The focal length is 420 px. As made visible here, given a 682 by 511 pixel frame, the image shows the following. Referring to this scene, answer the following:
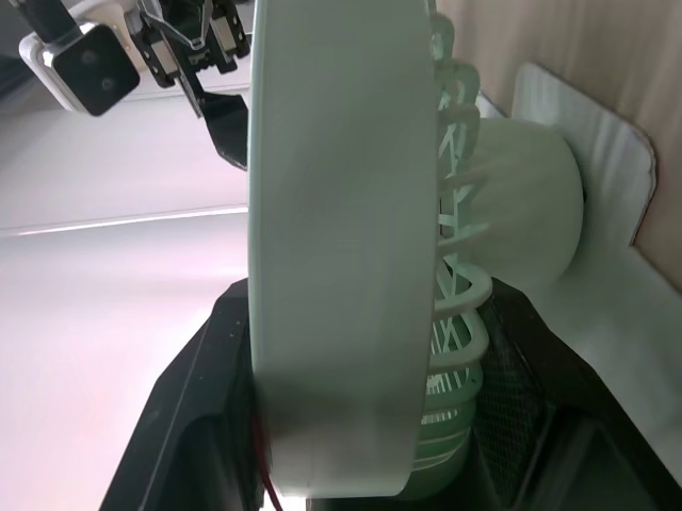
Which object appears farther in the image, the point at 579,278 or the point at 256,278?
the point at 579,278

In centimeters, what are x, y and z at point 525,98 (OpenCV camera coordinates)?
(6.3, -5.1, 13.9)

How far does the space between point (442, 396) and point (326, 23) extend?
0.196 ft

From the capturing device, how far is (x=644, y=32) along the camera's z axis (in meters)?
0.086

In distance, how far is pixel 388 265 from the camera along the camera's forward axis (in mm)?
57

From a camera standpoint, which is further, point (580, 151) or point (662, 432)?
point (580, 151)

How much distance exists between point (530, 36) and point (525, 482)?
13.2 centimetres

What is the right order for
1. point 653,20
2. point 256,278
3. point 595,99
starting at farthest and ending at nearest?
1. point 595,99
2. point 653,20
3. point 256,278

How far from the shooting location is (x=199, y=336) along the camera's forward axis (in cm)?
6.7

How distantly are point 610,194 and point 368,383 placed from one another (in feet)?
0.277

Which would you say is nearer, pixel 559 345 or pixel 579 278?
pixel 559 345

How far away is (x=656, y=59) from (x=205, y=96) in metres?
0.208

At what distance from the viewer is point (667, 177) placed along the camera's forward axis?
0.276ft

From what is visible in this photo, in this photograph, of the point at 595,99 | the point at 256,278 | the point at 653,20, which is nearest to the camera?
the point at 256,278

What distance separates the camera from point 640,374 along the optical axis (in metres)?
0.096

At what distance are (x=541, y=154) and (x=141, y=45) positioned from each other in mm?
211

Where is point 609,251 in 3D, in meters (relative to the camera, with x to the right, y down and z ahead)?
(0.070, 0.000, 0.106)

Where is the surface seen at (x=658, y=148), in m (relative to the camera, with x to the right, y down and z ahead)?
(0.067, -0.022, 0.086)

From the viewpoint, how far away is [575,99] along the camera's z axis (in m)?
0.114

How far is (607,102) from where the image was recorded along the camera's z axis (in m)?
0.101

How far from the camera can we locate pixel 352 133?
57mm

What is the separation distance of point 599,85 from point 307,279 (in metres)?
0.095

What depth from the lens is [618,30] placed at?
94 mm
